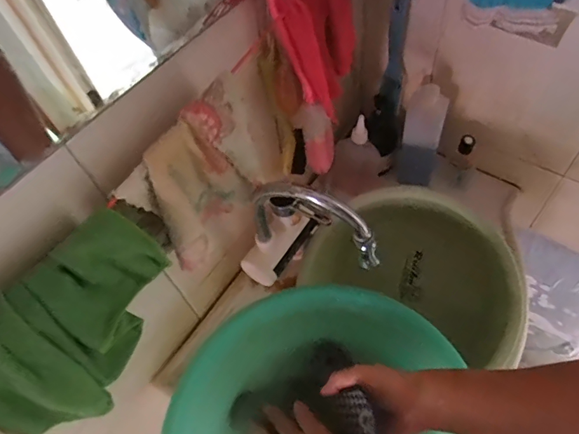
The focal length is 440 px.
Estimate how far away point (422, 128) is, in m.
0.711
